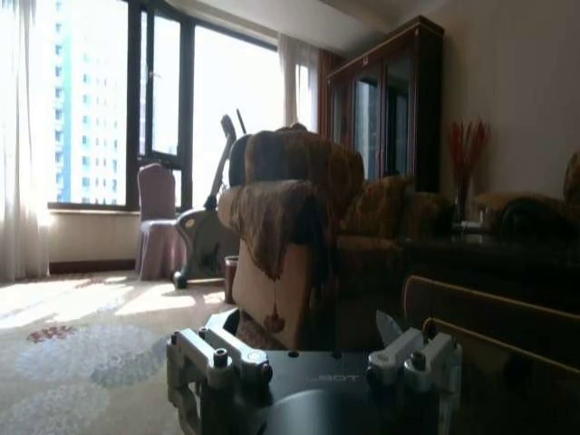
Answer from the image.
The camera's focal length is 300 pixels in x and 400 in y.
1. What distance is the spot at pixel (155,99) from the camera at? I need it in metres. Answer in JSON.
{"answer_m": 3.39}
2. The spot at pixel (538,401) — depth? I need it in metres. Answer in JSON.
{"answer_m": 0.72}
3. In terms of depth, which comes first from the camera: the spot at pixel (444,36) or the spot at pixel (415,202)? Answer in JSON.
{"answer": "spot at pixel (415,202)"}
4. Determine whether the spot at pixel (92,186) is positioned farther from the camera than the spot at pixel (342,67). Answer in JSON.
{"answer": false}
